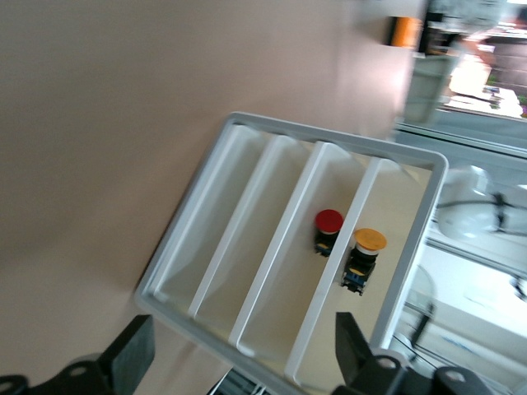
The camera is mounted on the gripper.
Poking the yellow-capped button @ 366,255 so it moves toward the image's vertical centre line: left or right side?
A. right
B. left
-> A
Which of the gripper's sides, left or right, faces away from the yellow-capped button @ 366,255 from the wrist camera's view?
A. right
B. left
-> B
